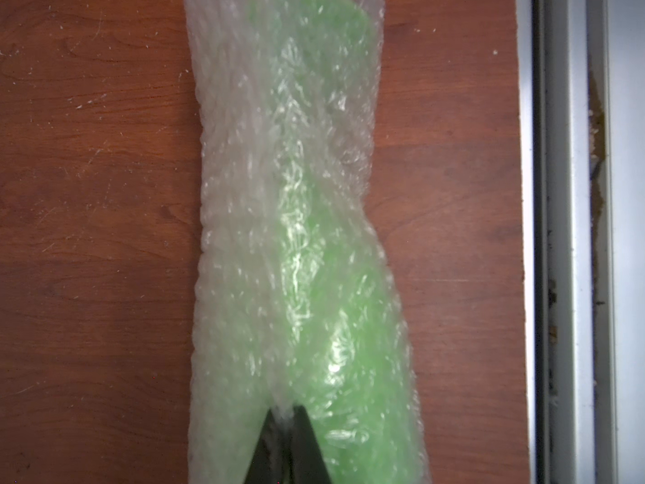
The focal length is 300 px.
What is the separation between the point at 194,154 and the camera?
0.177m

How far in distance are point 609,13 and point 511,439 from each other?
214 millimetres

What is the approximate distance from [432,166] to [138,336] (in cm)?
19.4

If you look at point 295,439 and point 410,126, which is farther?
point 410,126

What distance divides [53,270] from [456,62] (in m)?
0.269

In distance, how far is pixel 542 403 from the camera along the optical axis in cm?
18.5

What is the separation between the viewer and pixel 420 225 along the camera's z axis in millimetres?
173

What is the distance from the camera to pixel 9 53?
0.185m

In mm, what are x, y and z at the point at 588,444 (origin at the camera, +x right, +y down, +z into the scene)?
(134, 96, 170)

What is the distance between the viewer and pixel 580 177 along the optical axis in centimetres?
17.6

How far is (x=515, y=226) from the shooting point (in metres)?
0.171

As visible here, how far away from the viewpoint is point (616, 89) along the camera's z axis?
6.87 inches

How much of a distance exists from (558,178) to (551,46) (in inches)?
2.75

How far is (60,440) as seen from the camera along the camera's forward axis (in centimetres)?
17.3

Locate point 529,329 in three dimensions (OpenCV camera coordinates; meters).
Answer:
(0.114, 0.046, 0.183)

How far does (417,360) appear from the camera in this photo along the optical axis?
0.170 m

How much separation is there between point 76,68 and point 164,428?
0.725 ft

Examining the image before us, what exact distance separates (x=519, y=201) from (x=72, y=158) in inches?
10.48

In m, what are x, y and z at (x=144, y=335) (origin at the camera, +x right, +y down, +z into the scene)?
(-0.108, 0.053, 0.174)

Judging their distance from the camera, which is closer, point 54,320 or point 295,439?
point 295,439
